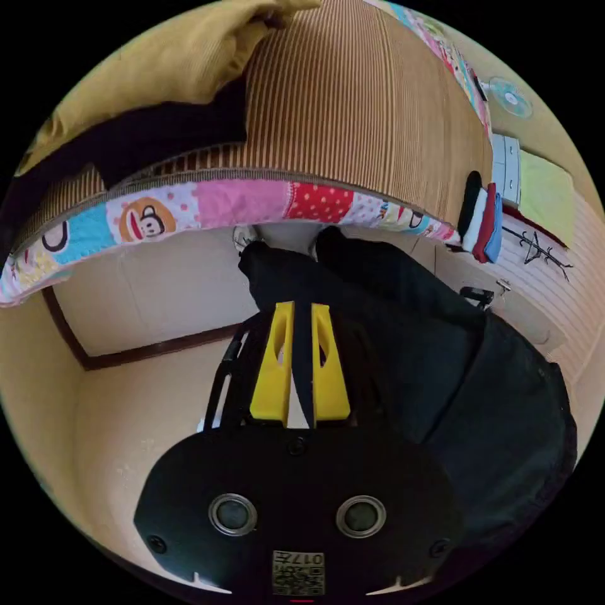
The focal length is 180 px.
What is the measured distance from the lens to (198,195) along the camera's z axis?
18.2 cm

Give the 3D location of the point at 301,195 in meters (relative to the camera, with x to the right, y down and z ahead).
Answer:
(-0.006, -0.177, 0.249)

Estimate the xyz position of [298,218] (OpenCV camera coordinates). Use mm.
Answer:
(-13, -162, 300)

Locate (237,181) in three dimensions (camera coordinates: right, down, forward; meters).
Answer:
(-0.092, -0.170, 0.194)

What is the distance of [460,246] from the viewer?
30.25 inches

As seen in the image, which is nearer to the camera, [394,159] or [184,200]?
[184,200]

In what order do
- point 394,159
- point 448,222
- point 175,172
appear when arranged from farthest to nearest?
1. point 448,222
2. point 394,159
3. point 175,172

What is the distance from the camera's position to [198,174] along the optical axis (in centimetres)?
16.7

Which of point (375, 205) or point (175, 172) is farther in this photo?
point (375, 205)

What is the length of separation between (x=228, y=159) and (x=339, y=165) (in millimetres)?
179

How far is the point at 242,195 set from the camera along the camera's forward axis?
0.208 meters

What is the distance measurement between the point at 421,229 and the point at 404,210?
17.3 cm

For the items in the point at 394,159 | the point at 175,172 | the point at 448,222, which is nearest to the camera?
the point at 175,172

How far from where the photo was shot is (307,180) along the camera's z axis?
236 mm

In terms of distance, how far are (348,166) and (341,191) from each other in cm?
5.1

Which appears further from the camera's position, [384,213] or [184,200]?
[384,213]

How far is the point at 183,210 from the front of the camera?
18.4cm

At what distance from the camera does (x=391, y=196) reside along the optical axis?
1.065ft

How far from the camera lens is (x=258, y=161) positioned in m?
0.190

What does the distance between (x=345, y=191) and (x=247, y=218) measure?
17.6 centimetres

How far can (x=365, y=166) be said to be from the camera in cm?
25.9

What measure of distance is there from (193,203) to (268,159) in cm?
12.0

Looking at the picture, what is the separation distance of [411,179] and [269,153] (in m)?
0.355
